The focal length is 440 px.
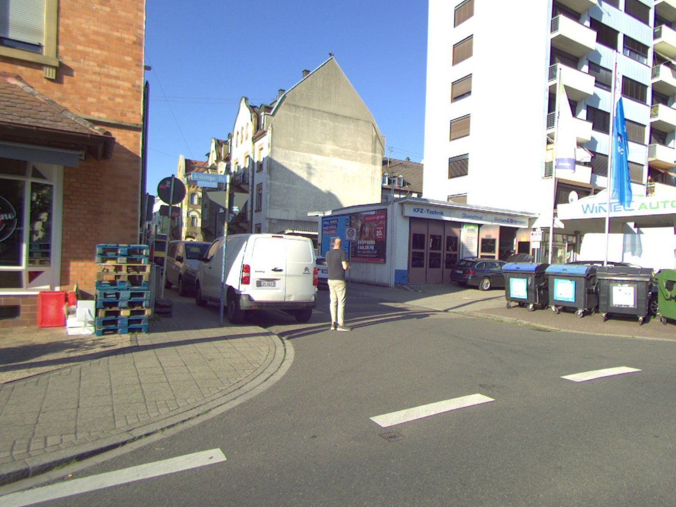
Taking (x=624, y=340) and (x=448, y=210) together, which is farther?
(x=448, y=210)

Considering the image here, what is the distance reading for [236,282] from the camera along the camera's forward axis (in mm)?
9114

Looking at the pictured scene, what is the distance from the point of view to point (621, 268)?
11295mm

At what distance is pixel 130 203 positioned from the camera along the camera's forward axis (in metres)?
8.65

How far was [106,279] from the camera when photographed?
793cm

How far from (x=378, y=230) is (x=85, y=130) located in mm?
16476

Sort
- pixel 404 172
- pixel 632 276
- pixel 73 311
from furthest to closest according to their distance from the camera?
pixel 404 172 > pixel 632 276 > pixel 73 311

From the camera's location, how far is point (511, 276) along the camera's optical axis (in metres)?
13.9

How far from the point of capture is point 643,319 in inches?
451

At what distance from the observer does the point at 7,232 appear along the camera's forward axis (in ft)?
24.9

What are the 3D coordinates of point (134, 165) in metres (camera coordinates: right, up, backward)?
(-3.96, 1.64, -8.65)

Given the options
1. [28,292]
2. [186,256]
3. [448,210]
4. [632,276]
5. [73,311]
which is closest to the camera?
[73,311]

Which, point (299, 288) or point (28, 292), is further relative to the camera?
point (299, 288)

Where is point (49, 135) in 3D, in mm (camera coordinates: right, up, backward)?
(-4365, 1713, -6740)

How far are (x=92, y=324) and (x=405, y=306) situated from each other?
8586 millimetres

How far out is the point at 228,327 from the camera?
8.42 metres

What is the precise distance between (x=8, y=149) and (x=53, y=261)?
85.4 inches

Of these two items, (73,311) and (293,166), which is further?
(293,166)

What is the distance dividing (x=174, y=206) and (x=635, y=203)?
67.2 ft

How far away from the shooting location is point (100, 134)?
6.87 metres

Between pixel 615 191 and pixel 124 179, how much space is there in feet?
43.0

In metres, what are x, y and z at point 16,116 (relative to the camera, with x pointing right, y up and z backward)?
(-4.77, 1.95, -6.62)

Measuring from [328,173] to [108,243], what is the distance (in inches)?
1372
